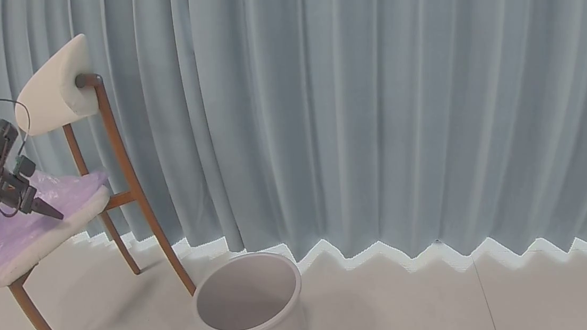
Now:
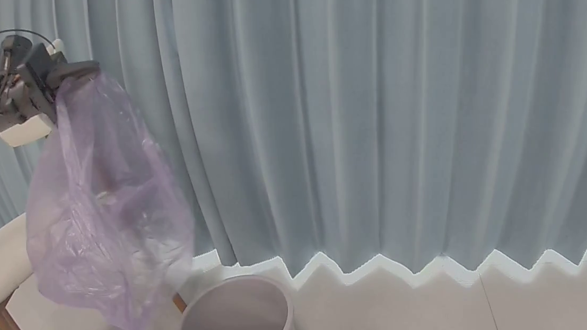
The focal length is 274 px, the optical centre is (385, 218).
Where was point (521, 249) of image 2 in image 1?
[512, 237]
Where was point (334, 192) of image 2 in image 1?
[337, 180]
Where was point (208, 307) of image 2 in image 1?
[217, 284]
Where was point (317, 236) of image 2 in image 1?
[320, 224]
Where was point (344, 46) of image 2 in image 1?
[348, 48]
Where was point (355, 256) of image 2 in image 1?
[356, 243]
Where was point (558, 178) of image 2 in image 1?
[544, 168]
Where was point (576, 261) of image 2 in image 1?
[566, 249]
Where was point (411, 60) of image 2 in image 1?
[408, 60]
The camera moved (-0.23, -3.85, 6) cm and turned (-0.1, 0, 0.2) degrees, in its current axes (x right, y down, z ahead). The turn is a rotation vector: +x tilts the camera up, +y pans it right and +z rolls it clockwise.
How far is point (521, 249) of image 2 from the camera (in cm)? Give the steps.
Match in image 1: (512, 237)
Lens distortion: too large to triangulate
Depth ≈ 79.8 cm
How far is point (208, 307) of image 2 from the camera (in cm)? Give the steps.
Match in image 1: (217, 284)
Lens distortion: too large to triangulate
Depth ≈ 49.2 cm
